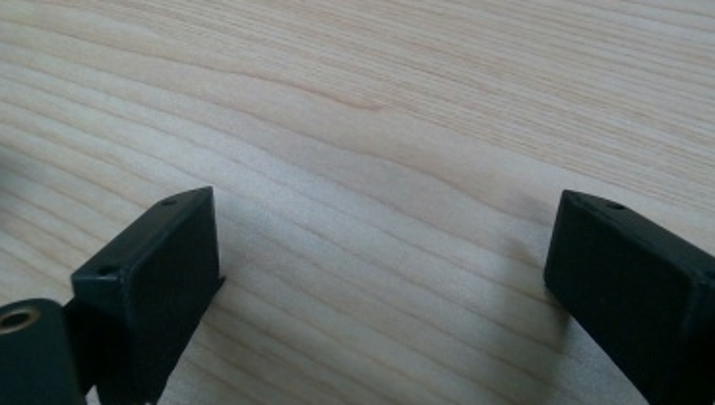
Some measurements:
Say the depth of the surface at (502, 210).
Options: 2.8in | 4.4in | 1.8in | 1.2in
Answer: 4.4in
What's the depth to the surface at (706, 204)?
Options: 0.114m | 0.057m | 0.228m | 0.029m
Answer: 0.114m
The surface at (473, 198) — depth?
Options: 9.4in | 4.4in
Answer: 4.4in
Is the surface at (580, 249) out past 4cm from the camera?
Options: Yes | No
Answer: Yes
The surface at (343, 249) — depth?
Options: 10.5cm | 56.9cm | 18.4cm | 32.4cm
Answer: 10.5cm
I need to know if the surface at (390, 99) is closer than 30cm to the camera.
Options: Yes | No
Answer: Yes
